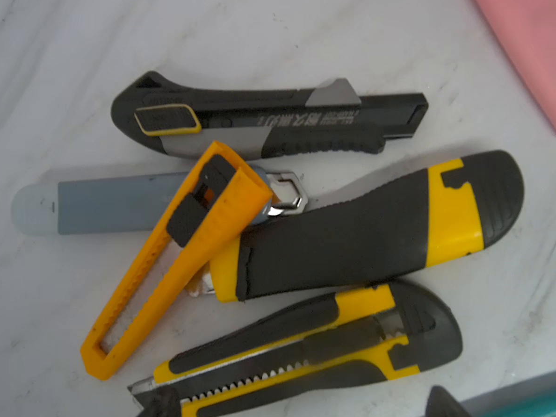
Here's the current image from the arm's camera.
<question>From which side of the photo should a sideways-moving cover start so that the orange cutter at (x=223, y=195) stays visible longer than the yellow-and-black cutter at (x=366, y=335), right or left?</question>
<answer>right</answer>
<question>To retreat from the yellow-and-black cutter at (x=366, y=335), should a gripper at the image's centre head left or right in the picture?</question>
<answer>left</answer>
